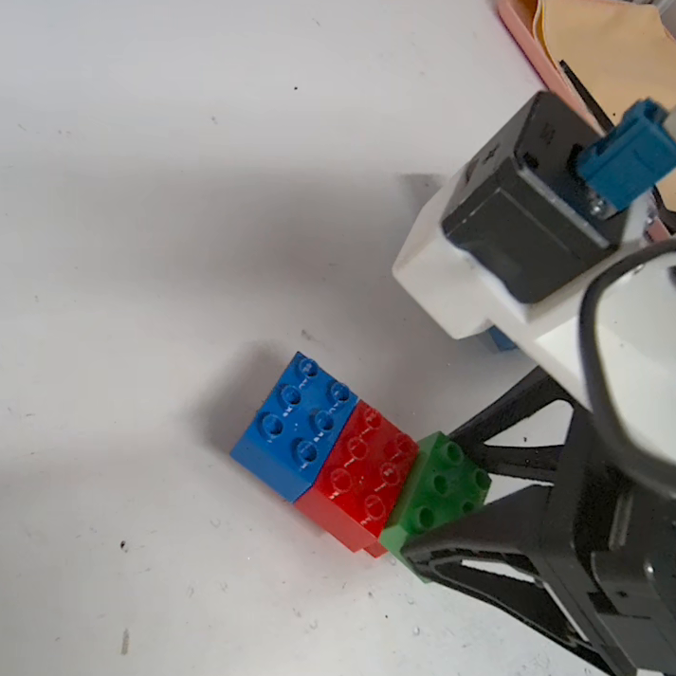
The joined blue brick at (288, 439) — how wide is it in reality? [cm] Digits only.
3.2
